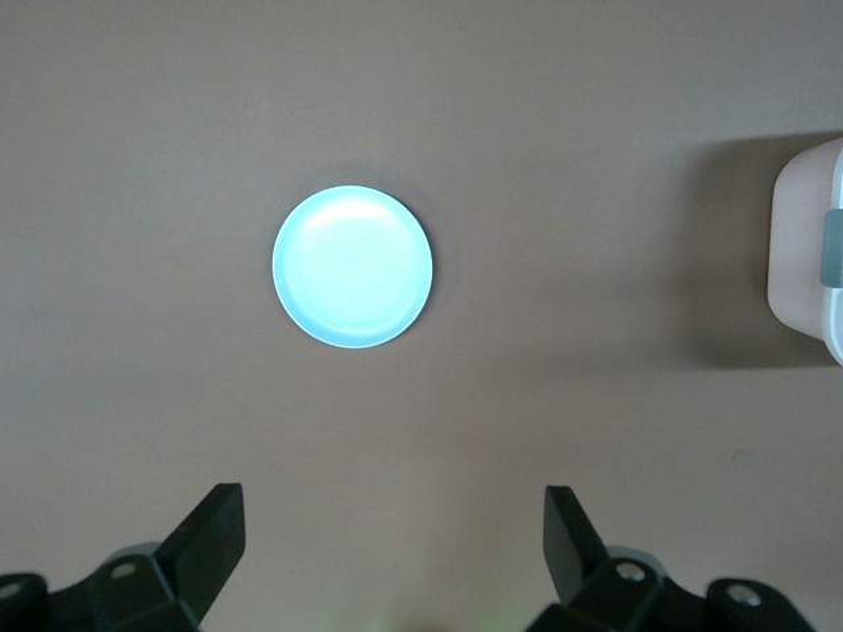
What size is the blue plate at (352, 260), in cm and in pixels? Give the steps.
Physical size ≈ 18.6 cm
Edges: (352, 186), (352, 348)
Size in pixels = 348 − 186 = 162 px
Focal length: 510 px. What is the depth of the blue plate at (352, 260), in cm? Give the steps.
Depth = focal length × physical size / size in pixels = 510 × 18.6 / 162 = 58.6 cm
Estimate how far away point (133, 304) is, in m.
0.629
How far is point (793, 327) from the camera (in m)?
0.539
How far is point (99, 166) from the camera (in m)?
0.601
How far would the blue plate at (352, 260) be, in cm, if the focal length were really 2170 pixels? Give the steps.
Depth = focal length × physical size / size in pixels = 2170 × 18.6 / 162 = 249.1 cm
